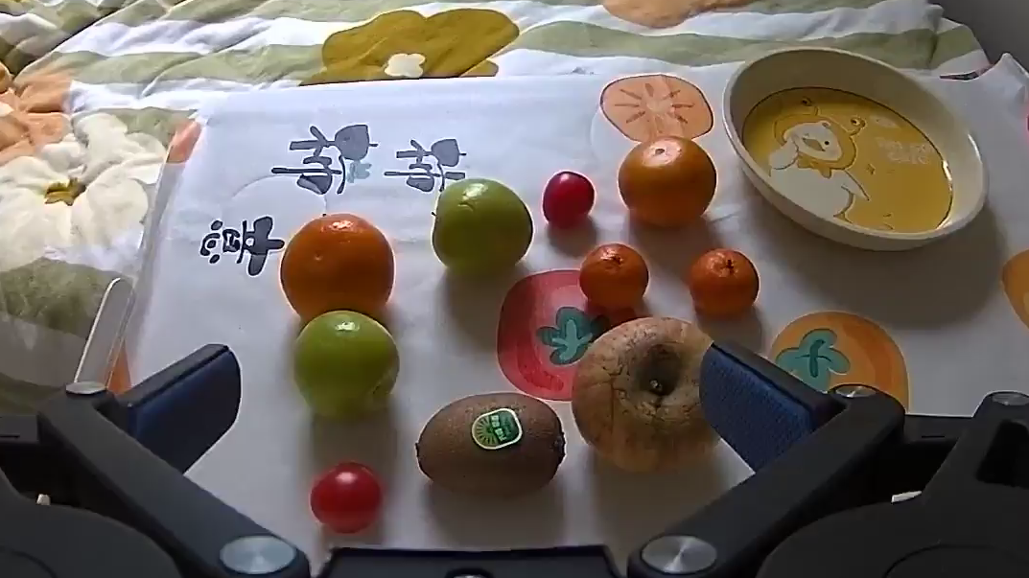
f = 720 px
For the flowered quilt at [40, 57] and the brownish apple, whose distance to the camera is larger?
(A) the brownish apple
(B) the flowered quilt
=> (B)
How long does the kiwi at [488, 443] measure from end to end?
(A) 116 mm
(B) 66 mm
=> (B)
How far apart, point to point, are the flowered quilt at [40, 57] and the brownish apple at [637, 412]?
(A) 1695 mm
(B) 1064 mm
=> (B)
